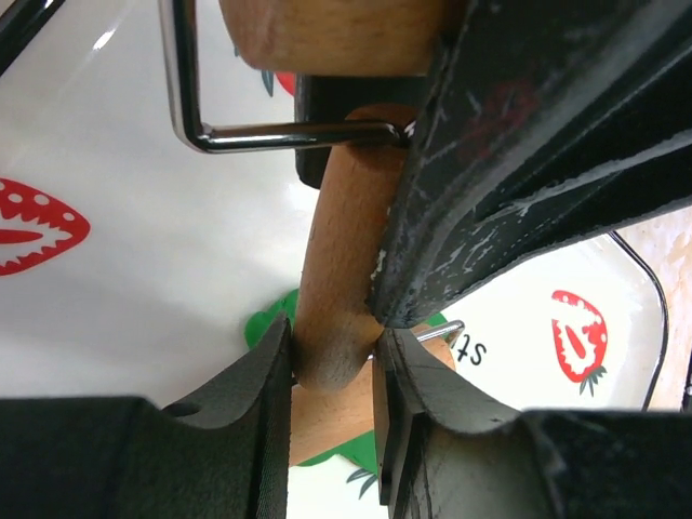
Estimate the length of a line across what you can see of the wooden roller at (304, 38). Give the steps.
Physical span: about 2.5 cm
Edges: (231, 38), (437, 38)
Apparent span = 437 - 231 = 206 px
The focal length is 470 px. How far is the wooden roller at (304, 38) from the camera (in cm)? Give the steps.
Depth = focal length * physical span / apparent span = 470 * 2.5 / 206 = 5.7 cm
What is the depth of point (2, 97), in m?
0.146
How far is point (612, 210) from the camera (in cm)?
7.1
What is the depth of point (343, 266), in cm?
9.3
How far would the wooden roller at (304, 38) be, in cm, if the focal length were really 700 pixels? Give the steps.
Depth = focal length * physical span / apparent span = 700 * 2.5 / 206 = 8.5 cm
